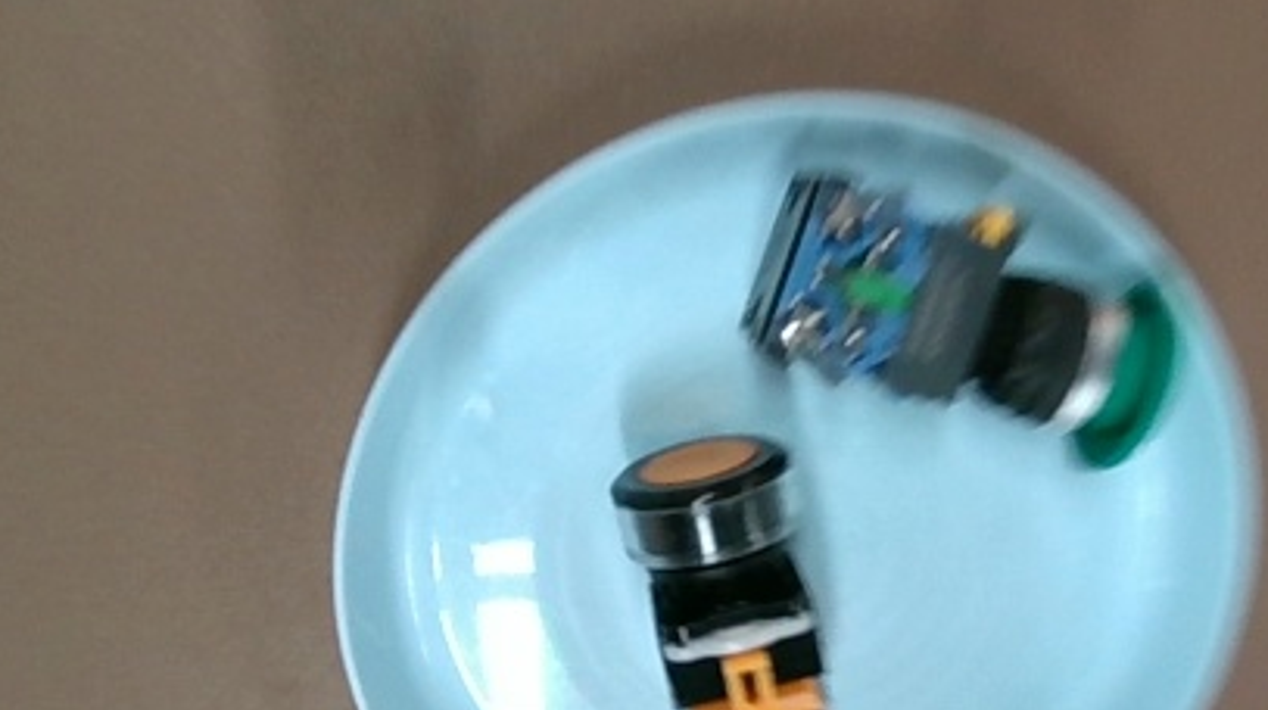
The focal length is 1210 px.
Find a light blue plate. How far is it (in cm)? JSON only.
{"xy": [1029, 611], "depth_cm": 27.0}
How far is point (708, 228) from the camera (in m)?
0.236
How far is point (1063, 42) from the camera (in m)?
0.241
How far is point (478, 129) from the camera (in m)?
0.227
